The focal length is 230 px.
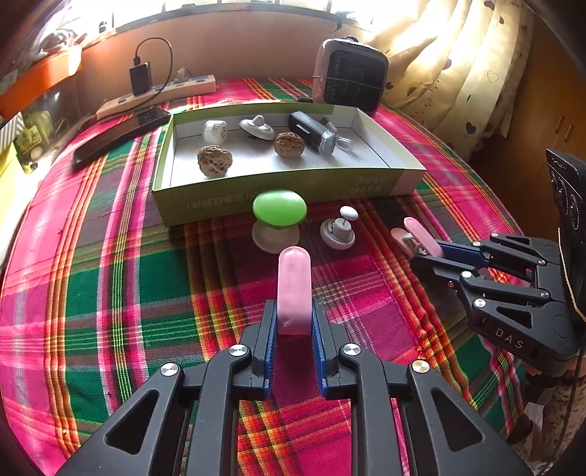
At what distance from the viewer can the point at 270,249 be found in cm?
15.1

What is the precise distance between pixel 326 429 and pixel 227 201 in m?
0.156

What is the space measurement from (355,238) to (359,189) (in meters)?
0.046

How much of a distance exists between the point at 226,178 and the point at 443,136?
943 millimetres

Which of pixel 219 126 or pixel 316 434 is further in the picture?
pixel 219 126

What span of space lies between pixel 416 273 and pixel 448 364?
0.075 metres

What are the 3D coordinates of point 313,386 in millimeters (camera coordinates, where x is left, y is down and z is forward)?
(-11, 75, 106)

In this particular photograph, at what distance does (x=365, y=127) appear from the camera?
257 mm

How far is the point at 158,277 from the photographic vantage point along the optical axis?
0.129 m

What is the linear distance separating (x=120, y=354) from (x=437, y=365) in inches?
8.08

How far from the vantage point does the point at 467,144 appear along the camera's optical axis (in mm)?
631

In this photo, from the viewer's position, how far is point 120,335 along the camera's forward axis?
4.03 inches

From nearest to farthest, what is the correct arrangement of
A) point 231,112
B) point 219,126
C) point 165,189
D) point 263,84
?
1. point 165,189
2. point 219,126
3. point 231,112
4. point 263,84

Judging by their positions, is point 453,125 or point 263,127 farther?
point 453,125

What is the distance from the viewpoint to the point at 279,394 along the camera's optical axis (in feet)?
0.334

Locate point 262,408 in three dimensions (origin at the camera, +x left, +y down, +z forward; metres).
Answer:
(0.016, 0.084, 0.096)

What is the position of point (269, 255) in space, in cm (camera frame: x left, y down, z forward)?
(1.6, 0.5, 15.0)

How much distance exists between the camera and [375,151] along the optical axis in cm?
25.4

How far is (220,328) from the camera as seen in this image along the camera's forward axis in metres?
0.118

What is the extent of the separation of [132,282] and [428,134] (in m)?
0.542

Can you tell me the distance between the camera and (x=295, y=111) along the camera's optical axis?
9.57 inches

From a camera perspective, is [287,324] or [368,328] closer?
[287,324]

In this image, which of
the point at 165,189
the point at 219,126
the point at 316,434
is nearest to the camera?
the point at 316,434
